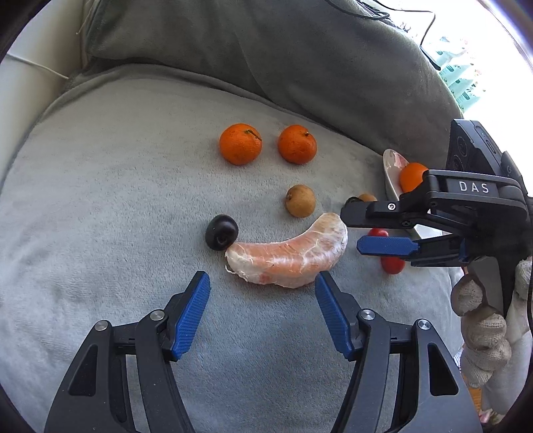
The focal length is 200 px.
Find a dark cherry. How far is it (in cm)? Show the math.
Location: (222, 232)
Opposite edges: (207, 246), (234, 220)
Apparent size = √((234 - 207)² + (246 - 220)²) = 37 px
True size ≈ 2.4 cm
Depth = focal length · true size / apparent size = 200 · 2.4 / 37 = 13.0 cm
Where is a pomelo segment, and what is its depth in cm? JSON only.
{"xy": [288, 258], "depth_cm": 13.1}
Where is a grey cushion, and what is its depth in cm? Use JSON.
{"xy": [117, 200], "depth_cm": 12.1}
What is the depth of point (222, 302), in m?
0.124
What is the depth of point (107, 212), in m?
0.114
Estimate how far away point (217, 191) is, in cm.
15.7
